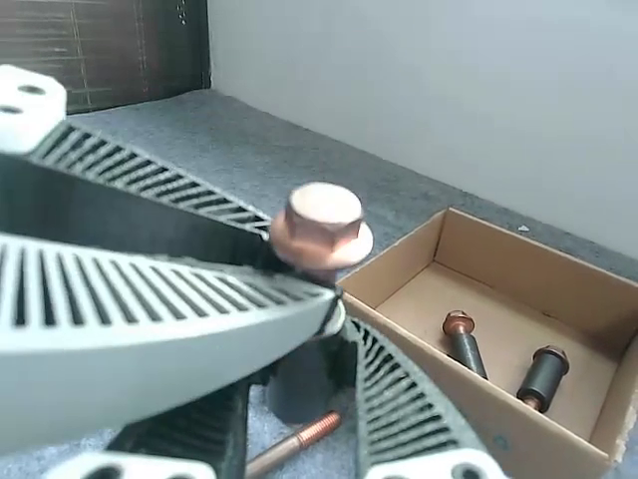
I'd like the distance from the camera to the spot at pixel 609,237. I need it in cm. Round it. The depth is 43 cm.
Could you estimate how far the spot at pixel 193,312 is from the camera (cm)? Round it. Roughly 7 cm from the viewpoint.
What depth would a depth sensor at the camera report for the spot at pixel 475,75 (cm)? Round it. 46 cm, roughly.
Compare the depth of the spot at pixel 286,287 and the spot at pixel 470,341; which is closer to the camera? The spot at pixel 286,287 is closer.
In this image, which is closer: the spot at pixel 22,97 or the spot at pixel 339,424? The spot at pixel 22,97, it seems.
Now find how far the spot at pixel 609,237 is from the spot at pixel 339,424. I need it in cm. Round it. About 33 cm, straight-line.
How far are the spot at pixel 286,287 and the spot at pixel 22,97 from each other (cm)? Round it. I'd say 6 cm.
